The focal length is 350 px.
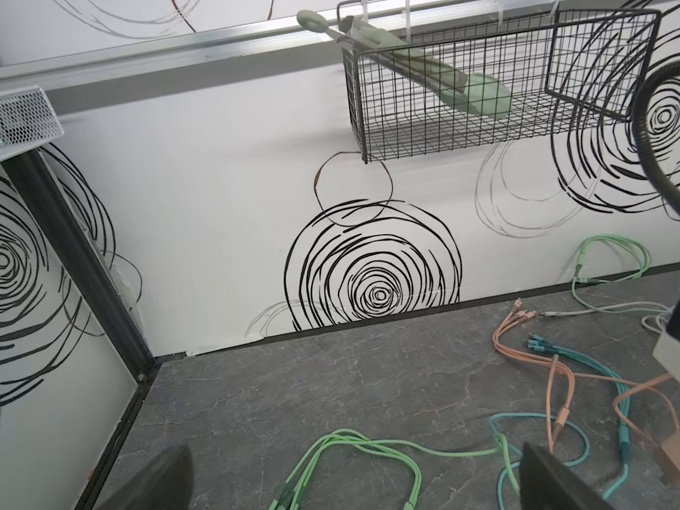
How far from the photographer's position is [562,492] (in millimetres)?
72

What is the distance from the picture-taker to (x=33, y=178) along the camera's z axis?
0.473 metres

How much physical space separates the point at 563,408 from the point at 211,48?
1.859ft

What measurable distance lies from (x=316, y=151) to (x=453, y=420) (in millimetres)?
391

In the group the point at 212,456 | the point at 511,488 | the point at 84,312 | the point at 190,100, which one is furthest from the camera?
the point at 84,312

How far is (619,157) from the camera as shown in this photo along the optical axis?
54.0cm

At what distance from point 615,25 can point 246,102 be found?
1.658 feet

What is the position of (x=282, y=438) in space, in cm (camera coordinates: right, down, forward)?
(-7.2, 21.9, 44.9)

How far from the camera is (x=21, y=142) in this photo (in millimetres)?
392

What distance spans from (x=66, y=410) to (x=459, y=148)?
65.1 centimetres

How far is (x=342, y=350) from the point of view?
55.8cm

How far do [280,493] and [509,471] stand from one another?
0.820ft

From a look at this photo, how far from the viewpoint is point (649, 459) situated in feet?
1.149

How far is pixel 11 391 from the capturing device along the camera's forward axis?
0.427 meters

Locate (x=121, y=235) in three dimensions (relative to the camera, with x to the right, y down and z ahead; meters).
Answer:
(-0.345, -0.029, 0.575)

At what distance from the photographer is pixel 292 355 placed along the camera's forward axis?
568 mm

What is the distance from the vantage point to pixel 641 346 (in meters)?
0.466

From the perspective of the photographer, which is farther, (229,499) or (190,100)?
(190,100)

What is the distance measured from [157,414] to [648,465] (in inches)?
24.03

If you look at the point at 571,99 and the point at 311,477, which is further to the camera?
the point at 571,99

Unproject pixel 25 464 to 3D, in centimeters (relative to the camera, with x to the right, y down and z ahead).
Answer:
(-36.8, 23.0, 42.7)

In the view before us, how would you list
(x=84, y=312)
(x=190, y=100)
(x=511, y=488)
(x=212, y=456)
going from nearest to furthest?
(x=511, y=488) → (x=212, y=456) → (x=190, y=100) → (x=84, y=312)
